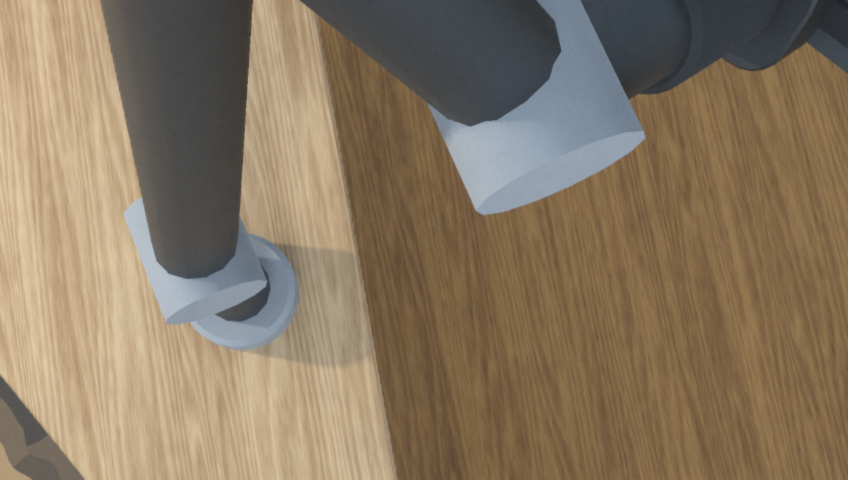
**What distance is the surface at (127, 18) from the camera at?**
roughly 34.7 centimeters

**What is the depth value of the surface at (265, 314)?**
roughly 83.5 centimeters

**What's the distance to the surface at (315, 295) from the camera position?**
roughly 87.2 centimeters

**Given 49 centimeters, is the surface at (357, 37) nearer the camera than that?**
yes

